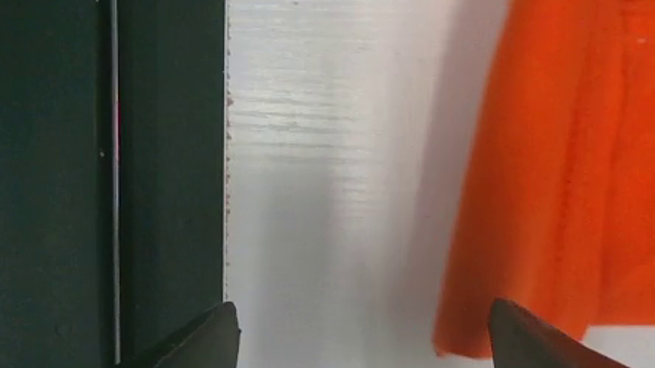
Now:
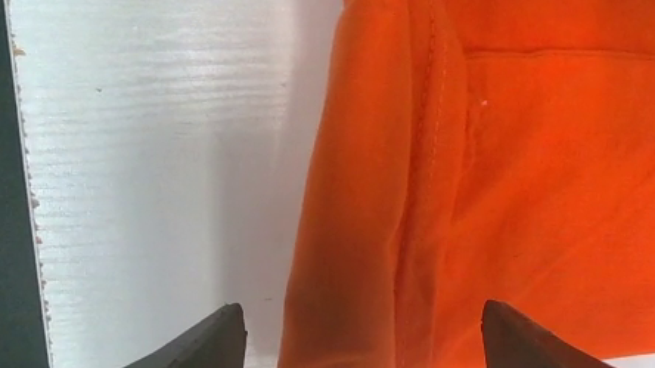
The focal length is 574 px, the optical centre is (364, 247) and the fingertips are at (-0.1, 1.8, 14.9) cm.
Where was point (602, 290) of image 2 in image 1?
out of view
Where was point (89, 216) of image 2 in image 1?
[275, 118]
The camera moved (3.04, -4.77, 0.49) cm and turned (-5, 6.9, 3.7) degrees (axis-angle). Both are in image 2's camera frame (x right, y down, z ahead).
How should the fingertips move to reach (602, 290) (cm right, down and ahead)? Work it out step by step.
Same point in image 1: out of view, so can't triangulate
Depth ≈ 23.3 cm
Right of the camera = (x - centre x) × depth / focal length = (602 - 364) × 23.3 / 574 = 9.7 cm
Down from the camera = (y - centre y) × depth / focal length = (290 - 247) × 23.3 / 574 = 1.7 cm
From the fingertips = (right, down, depth) - fingertips = (9.7, 1.7, 23.3) - (-0.1, 1.8, 14.9) = (9.8, -0.1, 8.4) cm
Between the fingers? no
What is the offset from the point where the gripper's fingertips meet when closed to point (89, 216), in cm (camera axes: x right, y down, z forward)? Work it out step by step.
Same point in image 1: (275, 118)
Lens distortion: small
With the camera's turn undone = (275, 118) rotated by (5, -6.9, -3.7) degrees = (189, 68)
Parallax in y = 68 - 216 = -148 px
Pixels from centre = 68 - 247 = -179 px
Depth = (focal length × move down - pixels from centre × move ahead) / parallax = (574 × (-4.77) - (-179) × 0.49) / (-148) = (-2737.98 - (-87.71)) / (-148) = -2650.27 / (-148) = 17.9 cm
Right of the camera = (x - centre x) × depth / focal length = (89 - 364) × 17.9 / 574 = -8.6 cm
Down from the camera = (y - centre y) × depth / focal length = (216 - 247) × 17.9 / 574 = -1.0 cm
From the fingertips = (right, down, depth) - fingertips = (-8.6, -1.0, 17.9) - (-0.1, 1.8, 14.9) = (-8.5, -2.8, 3.0) cm
Between the fingers? no
